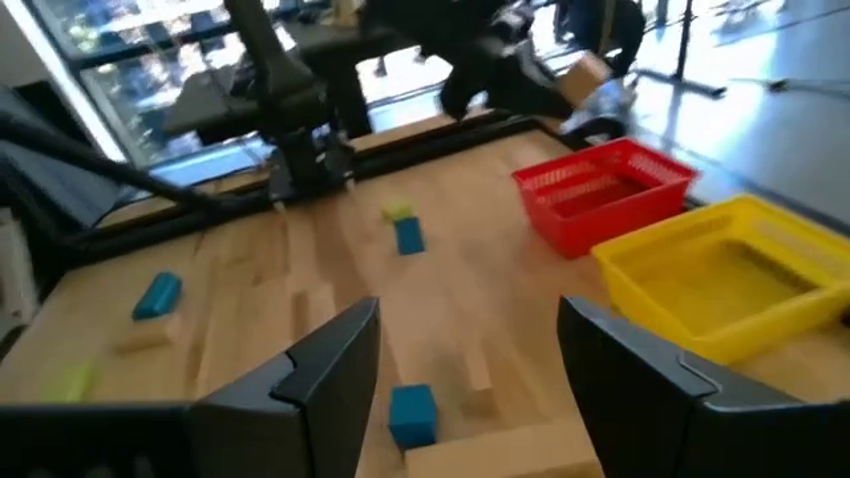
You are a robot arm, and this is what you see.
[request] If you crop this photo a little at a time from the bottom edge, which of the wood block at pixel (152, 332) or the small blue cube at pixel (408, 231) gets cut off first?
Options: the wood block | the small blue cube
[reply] the wood block
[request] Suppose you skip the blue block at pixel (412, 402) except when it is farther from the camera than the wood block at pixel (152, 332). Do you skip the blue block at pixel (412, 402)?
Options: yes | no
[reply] yes
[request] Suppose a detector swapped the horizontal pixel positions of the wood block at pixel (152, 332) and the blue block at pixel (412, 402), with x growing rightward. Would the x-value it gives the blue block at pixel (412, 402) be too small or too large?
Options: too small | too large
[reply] too small
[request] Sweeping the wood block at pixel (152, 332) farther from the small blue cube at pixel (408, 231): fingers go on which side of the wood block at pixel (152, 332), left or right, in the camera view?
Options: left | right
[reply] right
